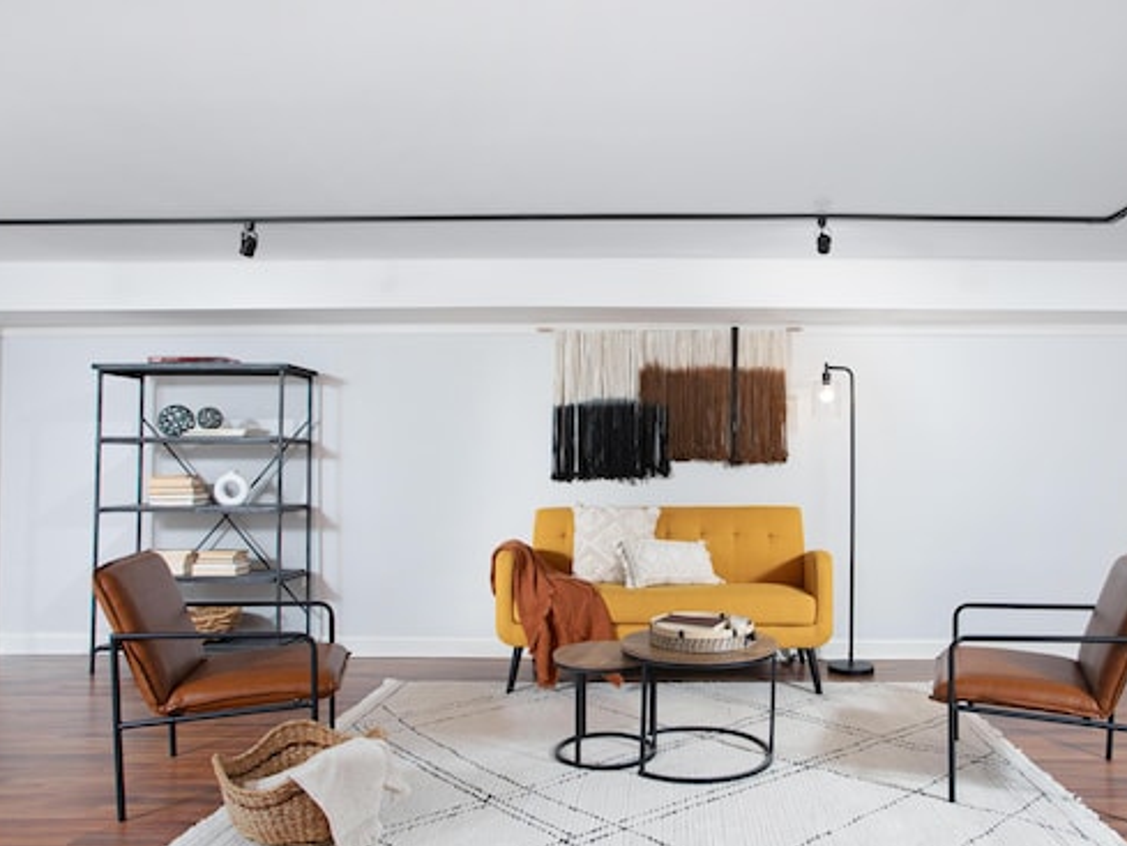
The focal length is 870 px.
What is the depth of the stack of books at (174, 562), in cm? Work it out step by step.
Edge pixels: (156, 554), (197, 553)
Real size ≈ 23.1 cm
Size in pixels = √((197 − 156)² + (554 − 553)²) = 41 px
Depth = focal length × real size / size in pixels = 870 × 23.1 / 41 = 490.2 cm
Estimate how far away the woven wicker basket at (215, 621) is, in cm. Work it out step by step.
Edge pixels: (188, 614), (242, 614)
Real size ≈ 31.4 cm
Size in pixels = 242 − 188 = 54 px
Depth = focal length × real size / size in pixels = 870 × 31.4 / 54 = 505.9 cm
